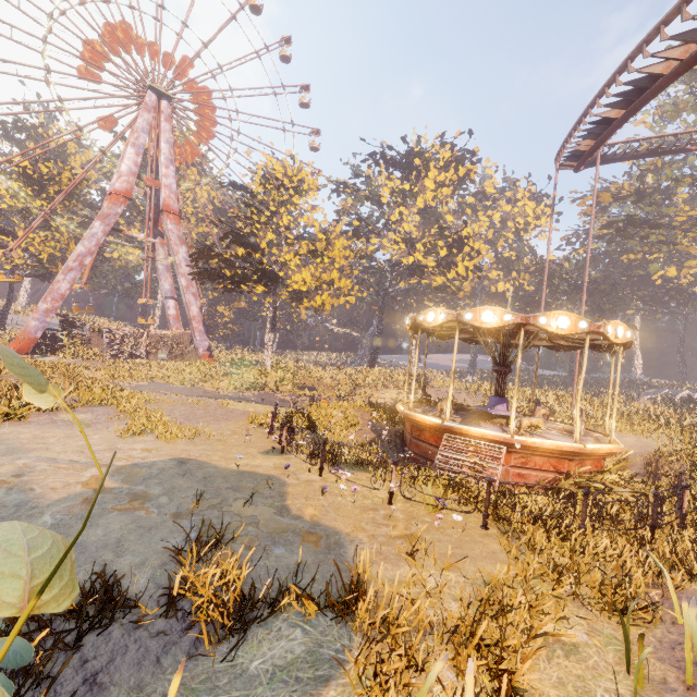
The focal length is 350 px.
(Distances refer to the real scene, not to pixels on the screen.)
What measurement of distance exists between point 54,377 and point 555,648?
80.8ft

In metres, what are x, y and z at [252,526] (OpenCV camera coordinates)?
(-1.70, 3.15, 6.16)

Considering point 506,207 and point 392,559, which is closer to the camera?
point 392,559

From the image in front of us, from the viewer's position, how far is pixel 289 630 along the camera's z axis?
13.0 ft

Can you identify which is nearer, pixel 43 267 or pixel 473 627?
pixel 473 627

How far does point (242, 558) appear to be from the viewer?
5219 millimetres

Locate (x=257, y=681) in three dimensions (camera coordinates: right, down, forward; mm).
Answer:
(-867, 3174, 3324)

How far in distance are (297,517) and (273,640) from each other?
2.88 metres

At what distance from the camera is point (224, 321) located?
6247 cm

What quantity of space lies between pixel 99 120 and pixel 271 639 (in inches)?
1733

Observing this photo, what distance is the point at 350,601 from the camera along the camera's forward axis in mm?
4297

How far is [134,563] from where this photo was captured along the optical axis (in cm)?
479

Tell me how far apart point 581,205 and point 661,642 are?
46.7m

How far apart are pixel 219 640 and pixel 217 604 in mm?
331

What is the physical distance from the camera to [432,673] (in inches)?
115

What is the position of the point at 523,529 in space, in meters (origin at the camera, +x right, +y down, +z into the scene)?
(3.65, 3.79, 7.29)

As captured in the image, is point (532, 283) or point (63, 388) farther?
point (532, 283)

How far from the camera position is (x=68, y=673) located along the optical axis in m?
3.19

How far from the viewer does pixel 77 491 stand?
6.62 meters

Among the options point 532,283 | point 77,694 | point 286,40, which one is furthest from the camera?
point 532,283

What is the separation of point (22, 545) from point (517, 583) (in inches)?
228

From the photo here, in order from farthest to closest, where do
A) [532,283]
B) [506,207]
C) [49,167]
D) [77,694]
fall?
[532,283]
[506,207]
[49,167]
[77,694]

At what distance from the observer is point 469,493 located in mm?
8727
